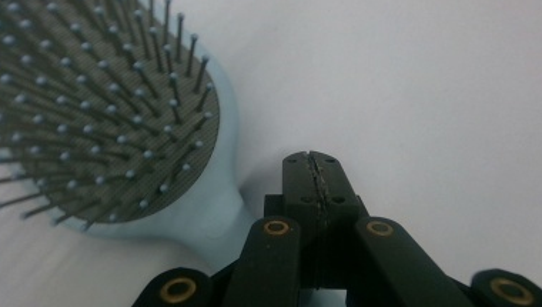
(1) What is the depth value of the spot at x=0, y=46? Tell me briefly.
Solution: Approximately 8.2 centimeters.
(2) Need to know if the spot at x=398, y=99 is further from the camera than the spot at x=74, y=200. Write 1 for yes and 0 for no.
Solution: 1
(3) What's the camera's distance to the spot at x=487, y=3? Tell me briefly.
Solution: Approximately 13.7 centimeters.
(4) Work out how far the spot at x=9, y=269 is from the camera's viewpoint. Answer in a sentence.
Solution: The depth is 10.6 centimeters.
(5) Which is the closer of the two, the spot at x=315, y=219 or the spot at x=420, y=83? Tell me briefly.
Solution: The spot at x=315, y=219, it seems.
